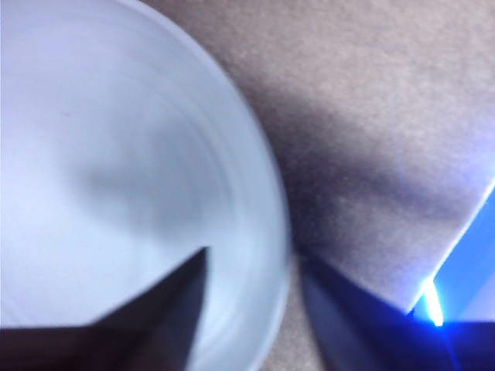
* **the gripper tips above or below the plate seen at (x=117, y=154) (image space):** Below.
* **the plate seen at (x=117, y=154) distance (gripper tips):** 8.8 cm.
